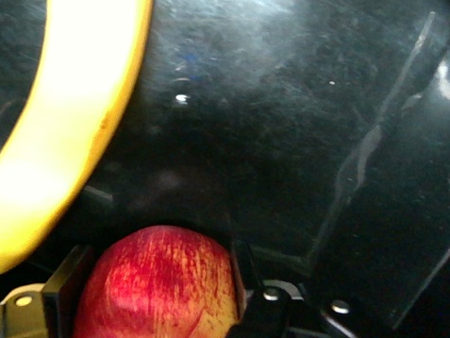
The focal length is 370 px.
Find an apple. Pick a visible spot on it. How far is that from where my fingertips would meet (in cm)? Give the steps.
Where the fingertips would meet: at (162, 261), depth: about 16.4 cm
Apple: at (159, 288), depth: about 11.6 cm
Forward = object depth - fingertip depth = 11.6 - 16.4 = -4.8 cm
Right of the fingertips: about 0.2 cm
Down from the fingertips: about -1.0 cm
Distance = sqrt(forward^2 + right^2 + down^2) = sqrt((-4.8)^2 + 0.2^2 + (-1.0)^2) = 4.9 cm
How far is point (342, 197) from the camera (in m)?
0.174
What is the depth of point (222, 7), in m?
0.156
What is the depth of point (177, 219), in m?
0.180
